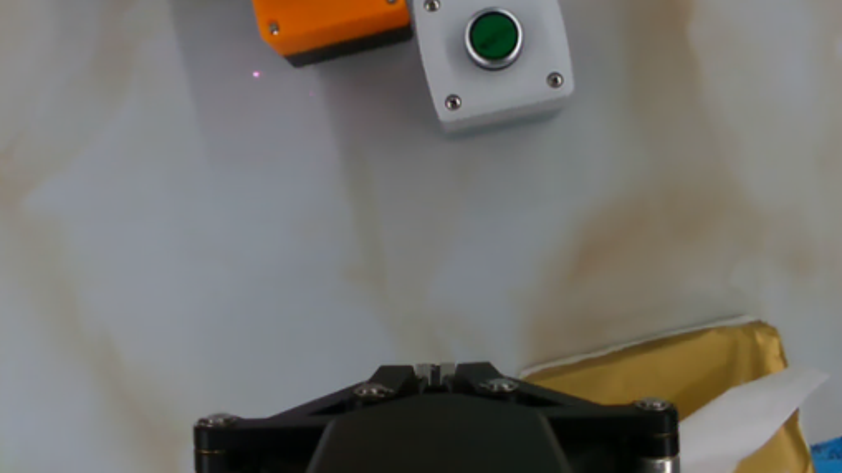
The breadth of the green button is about 2.4 centimeters.
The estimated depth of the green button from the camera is 37.0 centimeters.
